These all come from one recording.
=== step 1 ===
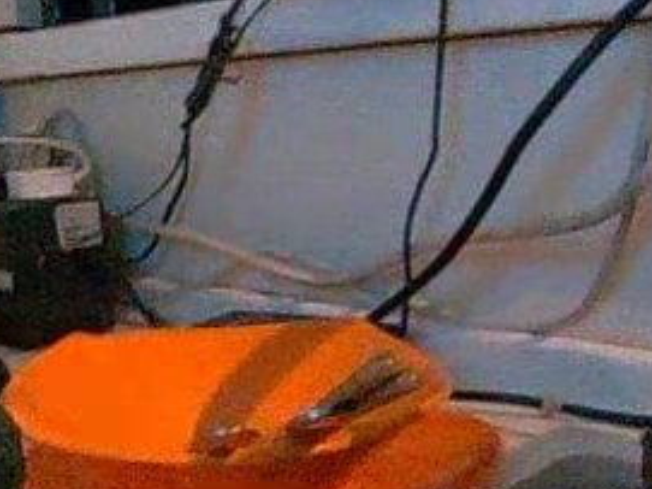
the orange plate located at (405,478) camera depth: 413 mm
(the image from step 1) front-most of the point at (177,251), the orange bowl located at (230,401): The orange bowl located at (230,401)
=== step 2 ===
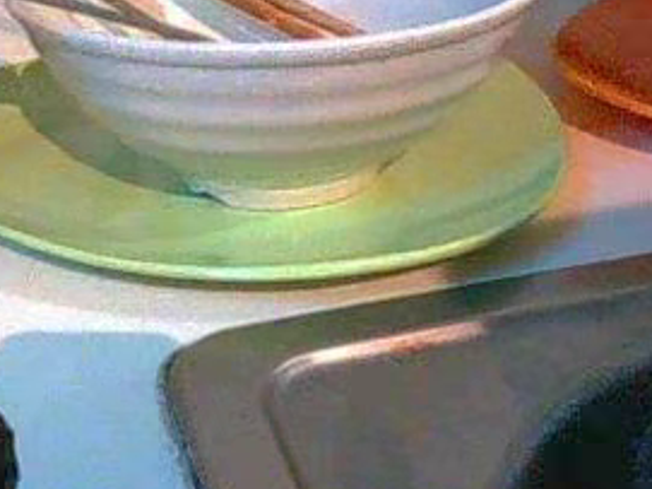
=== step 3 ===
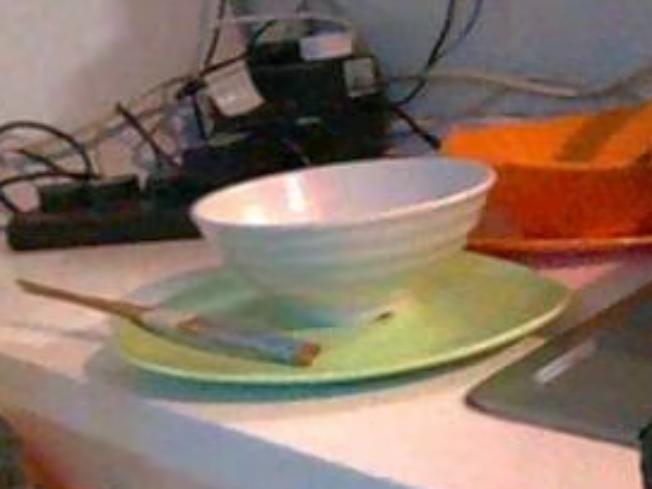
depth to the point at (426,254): 477 mm
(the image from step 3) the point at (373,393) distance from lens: 422 mm
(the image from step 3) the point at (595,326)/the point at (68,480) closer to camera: The point at (595,326)
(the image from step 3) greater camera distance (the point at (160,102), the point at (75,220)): The point at (160,102)
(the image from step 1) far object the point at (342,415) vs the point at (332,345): The point at (332,345)
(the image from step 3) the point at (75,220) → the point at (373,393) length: 454 mm
